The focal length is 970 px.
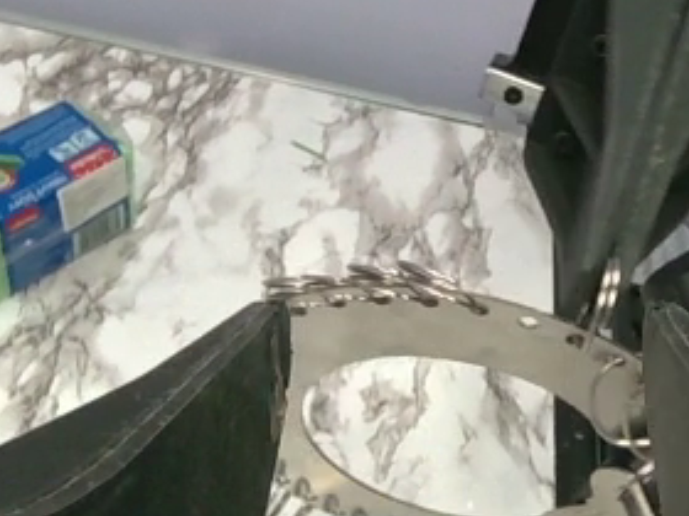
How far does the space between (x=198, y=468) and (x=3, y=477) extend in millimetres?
24

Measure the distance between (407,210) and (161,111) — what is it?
205mm

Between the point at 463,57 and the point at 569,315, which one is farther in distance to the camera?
the point at 463,57

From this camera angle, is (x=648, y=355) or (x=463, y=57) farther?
(x=463, y=57)

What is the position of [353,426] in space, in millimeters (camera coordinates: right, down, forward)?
(7, 108, 633)

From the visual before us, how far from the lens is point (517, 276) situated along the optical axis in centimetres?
72.6

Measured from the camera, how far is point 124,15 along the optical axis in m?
0.85

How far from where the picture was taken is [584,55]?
0.834 ft

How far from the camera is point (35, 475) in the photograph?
3.44 inches

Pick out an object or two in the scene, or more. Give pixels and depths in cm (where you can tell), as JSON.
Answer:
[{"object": "green-and-blue packet", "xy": [18, 202], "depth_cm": 61.0}, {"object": "keyring", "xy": [449, 323]}]

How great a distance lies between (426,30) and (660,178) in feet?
2.06

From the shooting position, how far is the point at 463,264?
726 millimetres

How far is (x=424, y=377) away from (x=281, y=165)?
207mm

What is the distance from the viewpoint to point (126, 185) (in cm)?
66.5

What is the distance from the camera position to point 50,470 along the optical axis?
89mm

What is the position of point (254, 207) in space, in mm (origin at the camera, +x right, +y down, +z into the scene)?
(-64, -38, 729)

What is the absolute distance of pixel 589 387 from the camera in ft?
0.70
